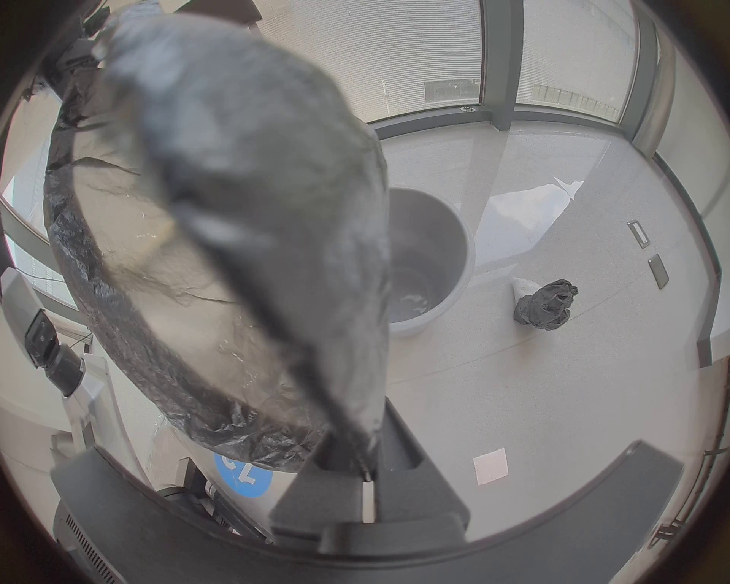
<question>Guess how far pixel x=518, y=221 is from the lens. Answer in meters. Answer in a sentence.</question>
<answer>That's 0.460 m.</answer>
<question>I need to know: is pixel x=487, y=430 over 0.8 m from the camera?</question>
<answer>no</answer>
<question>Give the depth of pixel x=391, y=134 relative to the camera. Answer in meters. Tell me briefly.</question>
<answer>0.705 m.</answer>
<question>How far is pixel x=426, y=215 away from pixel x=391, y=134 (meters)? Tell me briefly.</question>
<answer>Somewhere around 0.694 m.</answer>
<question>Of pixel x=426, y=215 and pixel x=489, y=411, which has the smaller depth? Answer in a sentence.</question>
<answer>It's pixel x=426, y=215.</answer>
